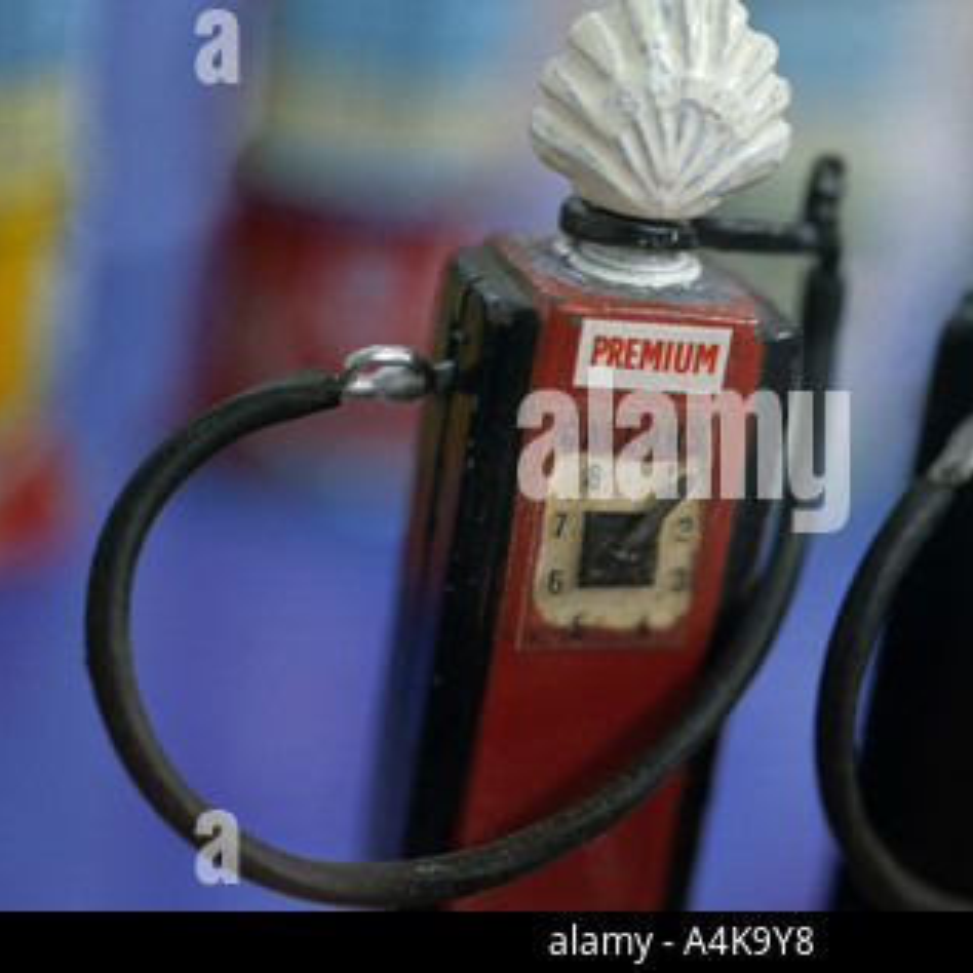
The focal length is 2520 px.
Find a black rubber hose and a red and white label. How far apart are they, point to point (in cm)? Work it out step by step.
Black rubber hose: at (371, 872), depth ≈ 14.4 cm
Red and white label: at (654, 358), depth ≈ 14.5 cm
Offset across the image ≈ 3.3 cm
Depth offset = 14.5 - 14.4 = 0.1 cm
Straight-line distance = sqrt(offset across the image^2 + depth offset^2) = sqrt(3.3^2 + 0.1^2) = 3.3 cm
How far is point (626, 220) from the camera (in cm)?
14.7
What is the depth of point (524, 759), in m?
0.153
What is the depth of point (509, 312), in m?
0.142
